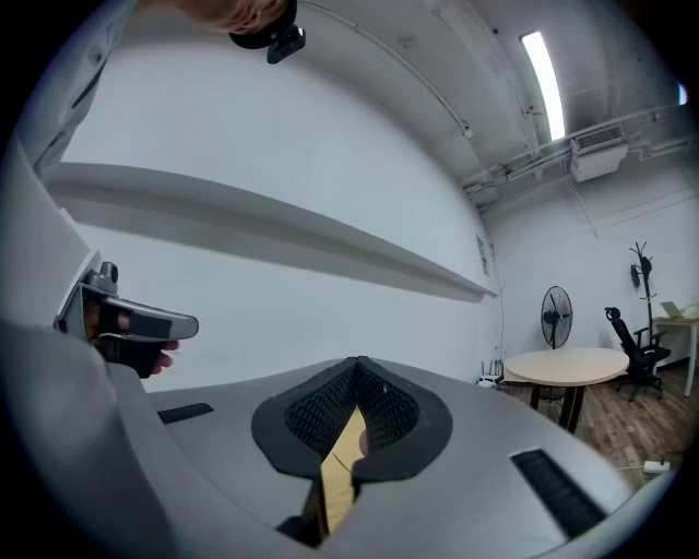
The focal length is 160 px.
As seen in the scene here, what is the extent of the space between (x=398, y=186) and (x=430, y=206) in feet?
1.234

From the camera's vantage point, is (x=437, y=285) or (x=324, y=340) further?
(x=437, y=285)

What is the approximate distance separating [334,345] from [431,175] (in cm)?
163.0

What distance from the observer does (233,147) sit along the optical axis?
382mm

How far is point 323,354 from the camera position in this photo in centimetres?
60.7

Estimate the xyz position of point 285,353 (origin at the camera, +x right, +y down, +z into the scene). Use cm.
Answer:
(-23.3, 26.9, 52.7)

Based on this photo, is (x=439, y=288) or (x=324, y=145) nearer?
(x=324, y=145)

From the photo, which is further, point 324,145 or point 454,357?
point 454,357

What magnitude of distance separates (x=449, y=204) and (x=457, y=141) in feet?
3.118

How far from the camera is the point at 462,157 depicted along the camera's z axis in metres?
1.623

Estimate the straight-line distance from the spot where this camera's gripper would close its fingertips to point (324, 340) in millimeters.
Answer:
559

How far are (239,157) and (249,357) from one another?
64.2 cm

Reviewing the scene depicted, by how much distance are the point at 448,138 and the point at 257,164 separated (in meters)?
2.141

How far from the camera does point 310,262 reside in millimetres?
648

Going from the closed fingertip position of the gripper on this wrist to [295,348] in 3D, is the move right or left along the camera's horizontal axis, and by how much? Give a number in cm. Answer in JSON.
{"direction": "left", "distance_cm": 19.6}

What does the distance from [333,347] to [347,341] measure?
73 millimetres

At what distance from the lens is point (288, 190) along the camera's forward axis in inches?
18.70

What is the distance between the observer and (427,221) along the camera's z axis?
3.259ft

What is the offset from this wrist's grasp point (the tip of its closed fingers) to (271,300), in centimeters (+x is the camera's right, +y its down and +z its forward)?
(-27.1, 3.0, 42.8)

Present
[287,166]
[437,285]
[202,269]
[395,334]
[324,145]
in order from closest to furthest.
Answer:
[202,269]
[287,166]
[324,145]
[395,334]
[437,285]

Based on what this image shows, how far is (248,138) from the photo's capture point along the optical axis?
16.38 inches

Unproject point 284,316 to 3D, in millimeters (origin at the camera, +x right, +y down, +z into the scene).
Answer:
(-238, 139, 551)

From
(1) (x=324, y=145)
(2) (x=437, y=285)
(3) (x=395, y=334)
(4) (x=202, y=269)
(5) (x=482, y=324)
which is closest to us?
(4) (x=202, y=269)

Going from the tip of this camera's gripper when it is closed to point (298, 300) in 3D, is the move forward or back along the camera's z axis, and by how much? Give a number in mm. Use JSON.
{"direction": "forward", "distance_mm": 485}

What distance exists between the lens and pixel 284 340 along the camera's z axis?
21.06 inches

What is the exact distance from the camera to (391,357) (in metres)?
0.806

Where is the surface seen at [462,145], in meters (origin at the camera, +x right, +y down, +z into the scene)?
(1.342, -1.594, 1.460)
